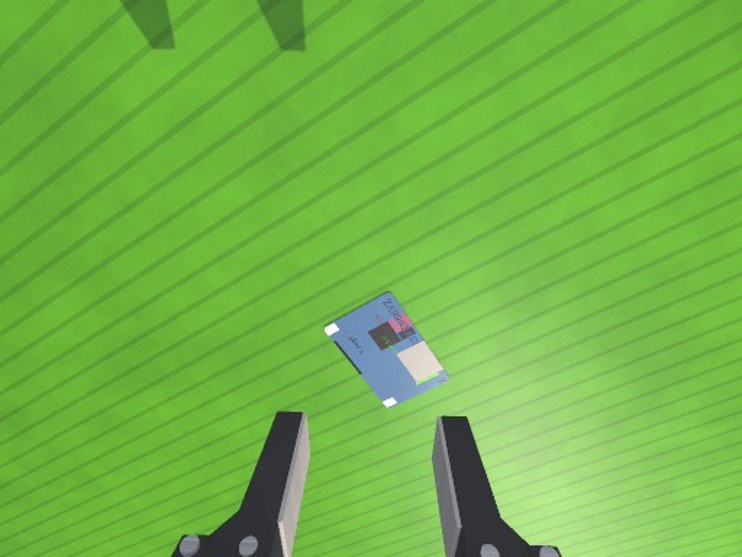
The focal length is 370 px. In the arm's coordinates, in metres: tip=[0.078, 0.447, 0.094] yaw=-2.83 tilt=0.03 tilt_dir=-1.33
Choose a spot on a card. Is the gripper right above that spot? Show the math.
Card: pixel (387, 350)
Spot straight below the gripper: (374, 297)
Offset right in the picture ≈ 0.010 m
Offset up in the picture ≈ -0.041 m
Picture right, in the arm's axes = (cos(yaw), sin(yaw)) = (cos(-2.83), sin(-2.83)) = (-0.952, -0.307)
Picture up, in the arm's axes = (-sin(yaw), cos(yaw)) = (0.307, -0.952)
Move = offset right × picture right + offset up × picture up = 0.010 × (-0.952, -0.307) + (-0.041) × (0.307, -0.952) = (-0.022, 0.036) m
Target = tip + move = (0.078, 0.447) + (-0.022, 0.036) = (0.056, 0.483) m
Length of the move = √((-0.022)² + 0.036²) = 0.042 m
Lined up (within 0.02 m)? 0.042 ≥ 0.02, so no
